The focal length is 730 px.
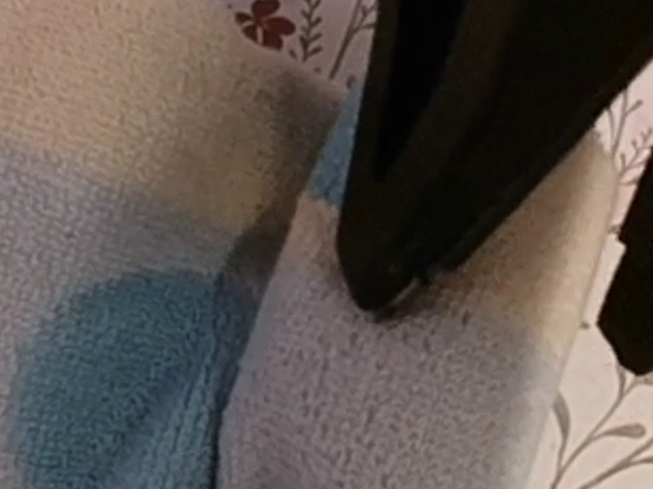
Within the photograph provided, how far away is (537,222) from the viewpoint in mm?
86

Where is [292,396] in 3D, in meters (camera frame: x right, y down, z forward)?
(-0.004, 0.018, 0.084)

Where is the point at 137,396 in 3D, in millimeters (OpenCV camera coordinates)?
(-27, 21, 98)

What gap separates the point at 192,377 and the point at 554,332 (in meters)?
0.049

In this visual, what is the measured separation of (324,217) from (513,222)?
0.077 ft

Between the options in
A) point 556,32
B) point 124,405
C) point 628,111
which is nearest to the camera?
point 556,32

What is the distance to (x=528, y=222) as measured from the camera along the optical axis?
0.086 metres

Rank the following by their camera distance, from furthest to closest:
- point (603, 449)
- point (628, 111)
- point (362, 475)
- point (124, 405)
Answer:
1. point (628, 111)
2. point (603, 449)
3. point (124, 405)
4. point (362, 475)

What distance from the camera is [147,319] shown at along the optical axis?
0.330 ft

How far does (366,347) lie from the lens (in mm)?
82

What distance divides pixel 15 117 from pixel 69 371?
0.037 metres

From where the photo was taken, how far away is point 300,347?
0.086 m

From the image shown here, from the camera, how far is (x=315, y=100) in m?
0.120

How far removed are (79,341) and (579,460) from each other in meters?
0.091

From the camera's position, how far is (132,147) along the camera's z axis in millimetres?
102

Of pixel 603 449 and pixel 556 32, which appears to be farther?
pixel 603 449

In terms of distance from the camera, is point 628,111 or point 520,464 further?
point 628,111

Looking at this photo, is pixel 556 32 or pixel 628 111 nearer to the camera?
pixel 556 32

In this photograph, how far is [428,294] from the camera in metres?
0.083

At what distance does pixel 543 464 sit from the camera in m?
0.125

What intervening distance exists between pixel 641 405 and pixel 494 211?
8.5cm

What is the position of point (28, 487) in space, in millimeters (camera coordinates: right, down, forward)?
(-42, 34, 92)

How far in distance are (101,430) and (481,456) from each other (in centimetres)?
5.2
